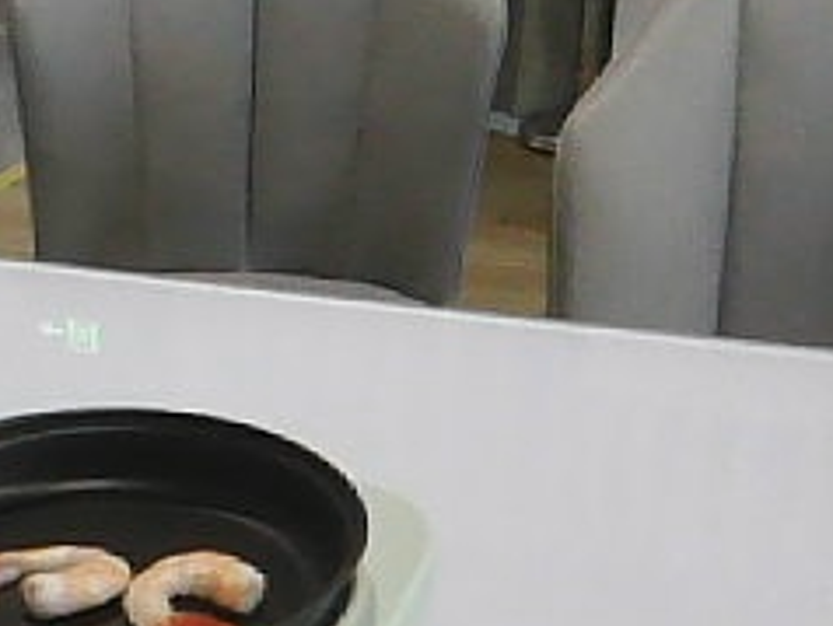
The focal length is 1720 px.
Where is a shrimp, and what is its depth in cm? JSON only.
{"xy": [215, 578], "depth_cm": 51.6}
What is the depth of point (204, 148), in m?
1.791
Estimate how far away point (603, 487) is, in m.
0.727
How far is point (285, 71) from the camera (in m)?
1.764
